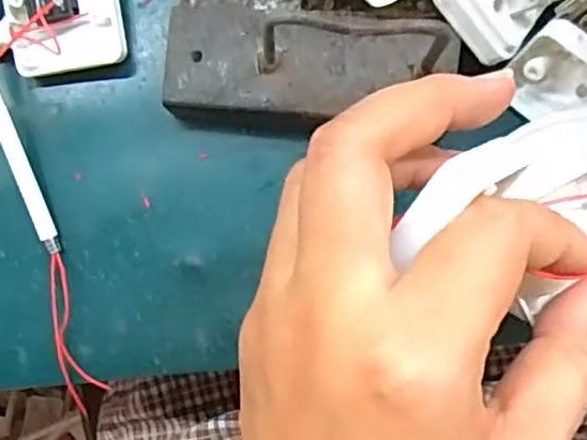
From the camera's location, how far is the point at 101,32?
0.900 feet

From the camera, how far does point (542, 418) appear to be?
0.18m

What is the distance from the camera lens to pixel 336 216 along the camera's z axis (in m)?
0.17

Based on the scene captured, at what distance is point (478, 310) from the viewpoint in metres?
0.16

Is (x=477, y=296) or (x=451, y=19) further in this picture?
(x=451, y=19)

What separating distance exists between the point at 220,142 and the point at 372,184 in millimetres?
133

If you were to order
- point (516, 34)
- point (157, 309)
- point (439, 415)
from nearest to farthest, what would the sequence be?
point (439, 415) → point (516, 34) → point (157, 309)

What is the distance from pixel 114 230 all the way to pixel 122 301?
0.101 ft

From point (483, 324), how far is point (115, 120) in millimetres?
189

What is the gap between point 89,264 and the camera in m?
0.29

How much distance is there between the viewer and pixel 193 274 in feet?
0.94

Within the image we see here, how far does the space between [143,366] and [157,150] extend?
0.09 metres

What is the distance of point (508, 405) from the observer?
0.18 m

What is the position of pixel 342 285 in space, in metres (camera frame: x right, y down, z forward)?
(0.011, 0.016, 0.164)

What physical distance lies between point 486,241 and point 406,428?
0.154 feet

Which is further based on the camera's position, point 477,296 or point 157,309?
point 157,309

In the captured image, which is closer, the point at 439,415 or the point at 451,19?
the point at 439,415

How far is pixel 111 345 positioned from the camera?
0.28m

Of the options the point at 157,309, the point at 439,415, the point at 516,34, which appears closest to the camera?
the point at 439,415

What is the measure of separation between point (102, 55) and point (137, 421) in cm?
23.1

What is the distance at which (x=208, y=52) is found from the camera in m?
0.27

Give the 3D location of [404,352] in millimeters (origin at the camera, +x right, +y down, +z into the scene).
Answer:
(24, 29, 152)

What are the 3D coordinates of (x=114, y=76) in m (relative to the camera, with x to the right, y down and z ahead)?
(-0.078, -0.062, 0.291)
